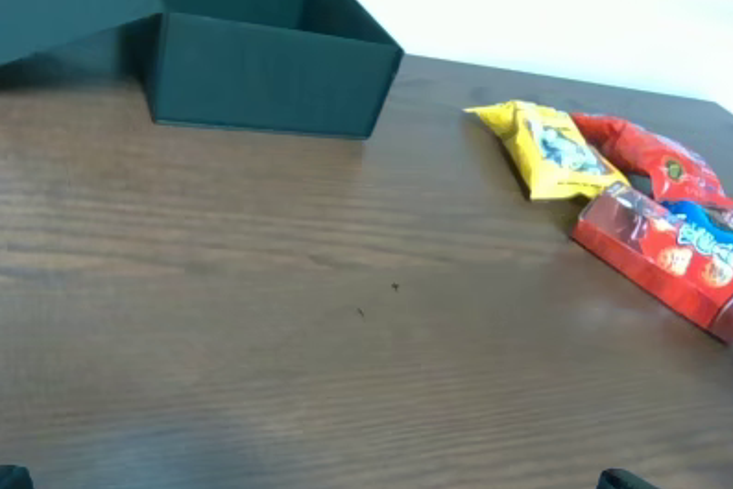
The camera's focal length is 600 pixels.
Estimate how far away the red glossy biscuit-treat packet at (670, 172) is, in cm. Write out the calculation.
Real size ≈ 17.0 cm
Edges: (573, 112), (725, 207)
Size in pixels = √((725 - 573)² + (207 - 112)²) = 179 px
Depth = focal length · real size / size in pixels = 600 · 17.0 / 179 = 57.0 cm
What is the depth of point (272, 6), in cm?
58.7
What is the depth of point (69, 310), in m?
0.291
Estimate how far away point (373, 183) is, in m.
0.458
